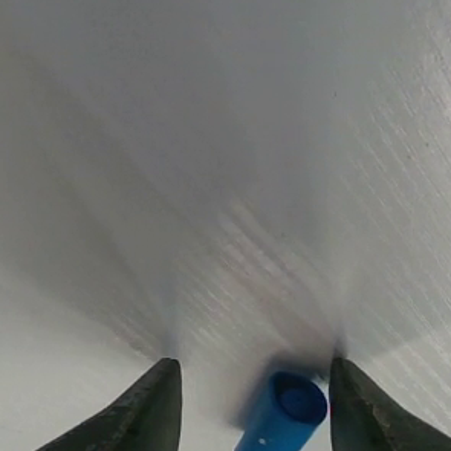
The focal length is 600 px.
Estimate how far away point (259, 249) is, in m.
0.13
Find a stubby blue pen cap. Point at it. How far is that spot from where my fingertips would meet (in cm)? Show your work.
Where the fingertips would meet: at (254, 364), depth ≈ 14.9 cm
Stubby blue pen cap: at (289, 410), depth ≈ 14.8 cm
Forward = object depth - fingertip depth = 14.8 - 14.9 = -0.1 cm
Right of the fingertips ≈ 0.9 cm
Down from the fingertips ≈ 1.1 cm
Straight-line distance = sqrt(forward^2 + right^2 + down^2) = sqrt((-0.1)^2 + 0.9^2 + 1.1^2) = 1.4 cm
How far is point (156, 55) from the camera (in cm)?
10.2
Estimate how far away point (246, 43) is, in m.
0.10
